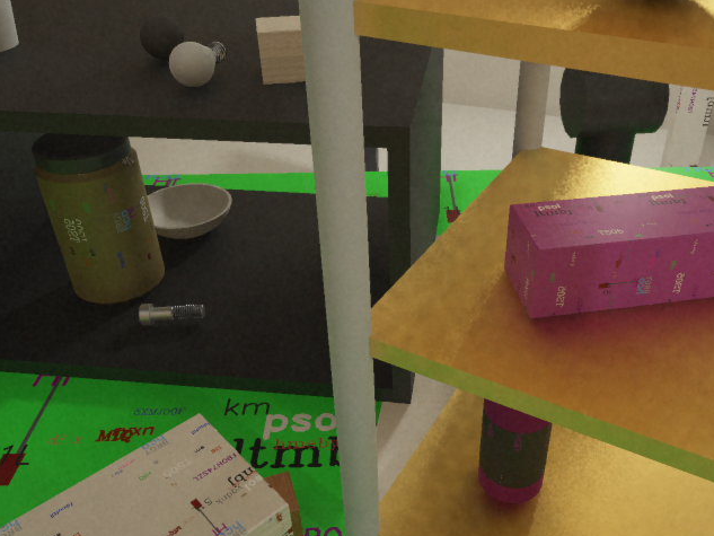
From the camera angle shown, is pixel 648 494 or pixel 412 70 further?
pixel 412 70

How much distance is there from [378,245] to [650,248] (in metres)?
0.39

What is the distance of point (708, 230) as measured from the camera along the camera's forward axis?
1.085ft

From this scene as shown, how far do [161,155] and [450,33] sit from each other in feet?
8.87

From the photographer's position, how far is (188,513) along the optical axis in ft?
0.87

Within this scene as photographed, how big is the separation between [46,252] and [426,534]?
1.609ft

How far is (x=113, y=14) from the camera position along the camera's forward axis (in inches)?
25.30

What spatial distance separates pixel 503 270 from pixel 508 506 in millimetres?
163

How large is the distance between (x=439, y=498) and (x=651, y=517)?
0.14 metres

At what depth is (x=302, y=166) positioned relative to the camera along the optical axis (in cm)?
266.7

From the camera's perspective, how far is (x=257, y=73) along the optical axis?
0.50 metres

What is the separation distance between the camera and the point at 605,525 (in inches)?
16.72

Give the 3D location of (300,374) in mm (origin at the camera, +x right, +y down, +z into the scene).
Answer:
(-44, 83, 551)

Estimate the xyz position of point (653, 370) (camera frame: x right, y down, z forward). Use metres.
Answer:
(0.137, 0.047, 0.311)

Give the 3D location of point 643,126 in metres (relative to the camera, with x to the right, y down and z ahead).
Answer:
(0.280, -0.138, 0.659)

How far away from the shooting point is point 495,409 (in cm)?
40.7

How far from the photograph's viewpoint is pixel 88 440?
526mm

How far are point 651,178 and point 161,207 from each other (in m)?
0.50

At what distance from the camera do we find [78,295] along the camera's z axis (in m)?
0.64
